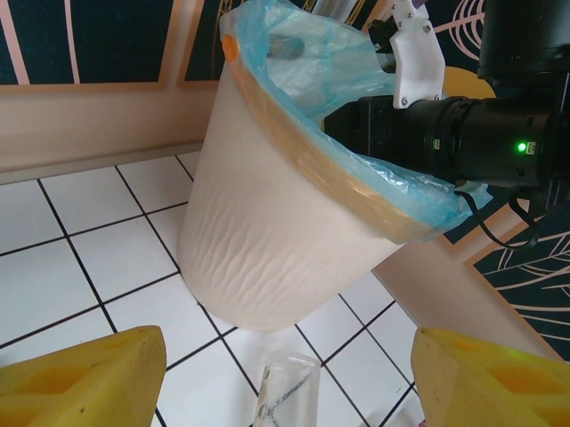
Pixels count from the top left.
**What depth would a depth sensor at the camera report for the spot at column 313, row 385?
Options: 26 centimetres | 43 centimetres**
43 centimetres

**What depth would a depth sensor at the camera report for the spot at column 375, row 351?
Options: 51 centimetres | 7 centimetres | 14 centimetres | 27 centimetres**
51 centimetres

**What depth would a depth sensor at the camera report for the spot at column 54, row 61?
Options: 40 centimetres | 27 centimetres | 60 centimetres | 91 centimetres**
40 centimetres

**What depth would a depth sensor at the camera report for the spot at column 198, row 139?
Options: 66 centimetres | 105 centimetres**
66 centimetres

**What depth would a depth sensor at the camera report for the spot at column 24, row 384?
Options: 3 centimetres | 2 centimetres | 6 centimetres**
6 centimetres

